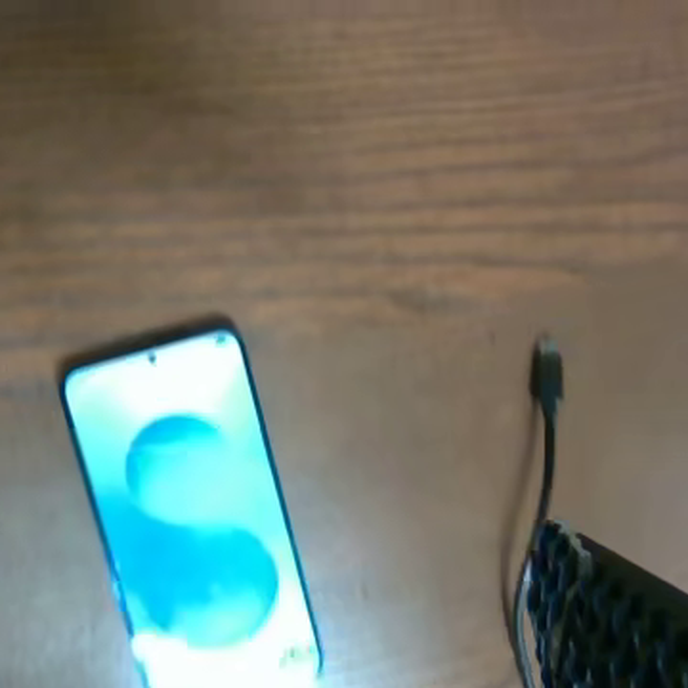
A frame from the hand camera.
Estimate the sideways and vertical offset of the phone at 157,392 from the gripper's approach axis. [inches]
Left: 1.5 in, down: 2.1 in.
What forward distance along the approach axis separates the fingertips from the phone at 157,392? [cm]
Approximately 14.1 cm.
